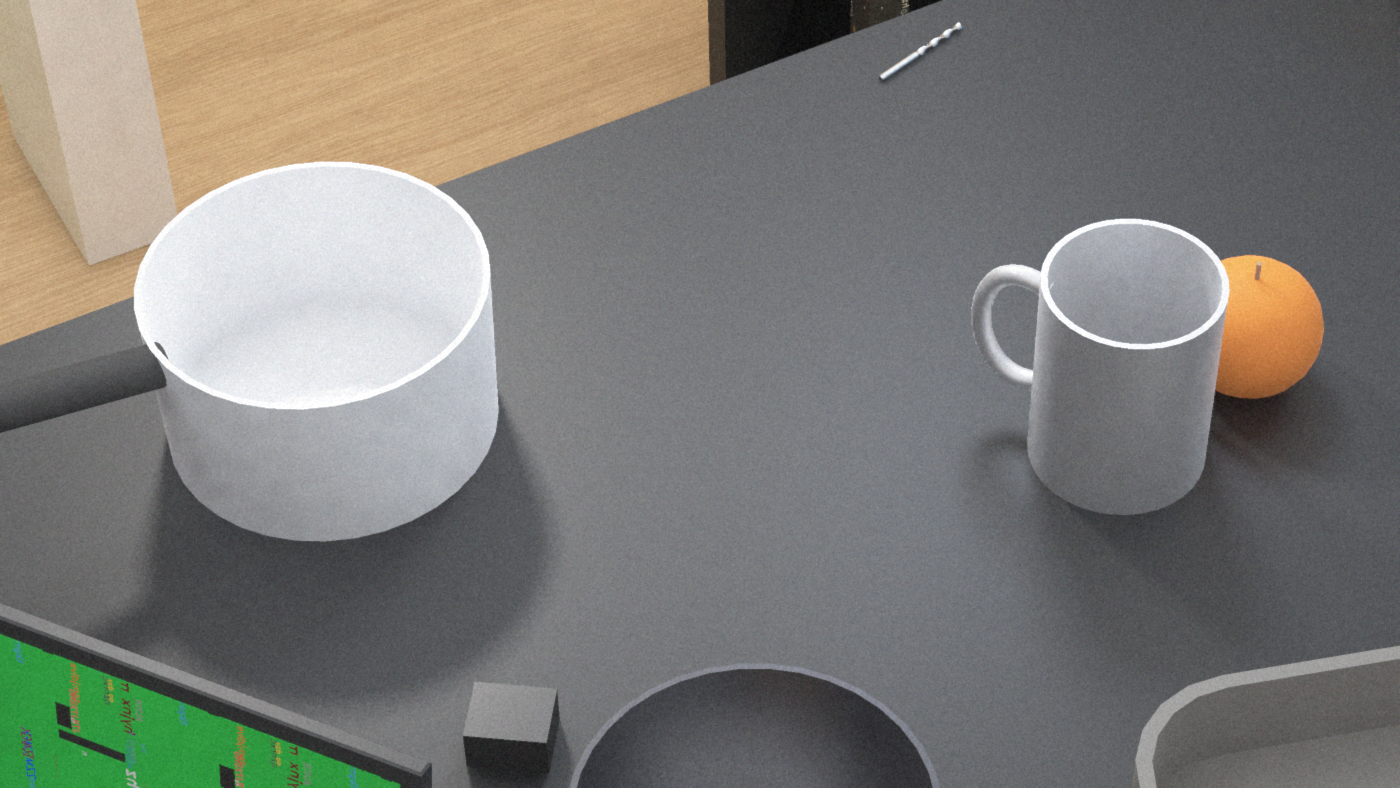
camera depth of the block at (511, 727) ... 1.37 m
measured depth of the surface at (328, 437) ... 1.43 m
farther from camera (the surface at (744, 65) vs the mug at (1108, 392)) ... the surface at (744, 65)
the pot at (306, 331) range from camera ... 1.57 m
